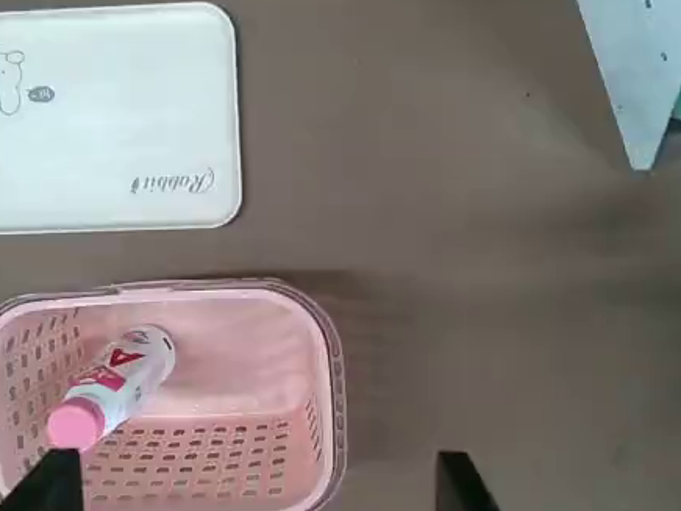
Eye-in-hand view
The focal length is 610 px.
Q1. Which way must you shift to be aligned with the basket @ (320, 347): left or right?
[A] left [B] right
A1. B

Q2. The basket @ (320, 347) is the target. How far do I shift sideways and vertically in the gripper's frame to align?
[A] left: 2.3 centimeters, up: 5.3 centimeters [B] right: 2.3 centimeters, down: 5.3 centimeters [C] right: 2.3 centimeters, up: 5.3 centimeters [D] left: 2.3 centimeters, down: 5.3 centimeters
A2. B

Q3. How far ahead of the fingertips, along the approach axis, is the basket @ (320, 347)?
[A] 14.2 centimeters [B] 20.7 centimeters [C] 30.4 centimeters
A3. C

